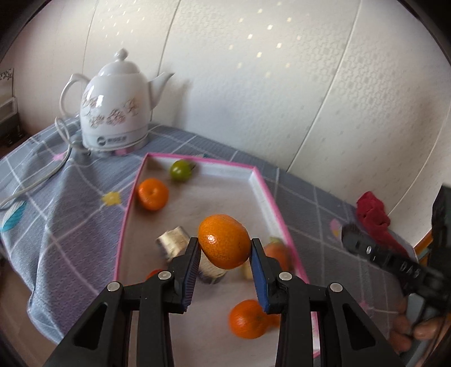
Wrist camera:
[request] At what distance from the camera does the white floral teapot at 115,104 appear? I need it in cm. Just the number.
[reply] 20.9
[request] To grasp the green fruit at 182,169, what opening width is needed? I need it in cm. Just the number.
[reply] 3.3
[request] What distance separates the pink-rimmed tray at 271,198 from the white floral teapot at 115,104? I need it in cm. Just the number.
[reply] 28.8
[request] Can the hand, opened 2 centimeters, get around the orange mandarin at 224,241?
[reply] No
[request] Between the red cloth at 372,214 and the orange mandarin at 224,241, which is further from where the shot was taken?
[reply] red cloth
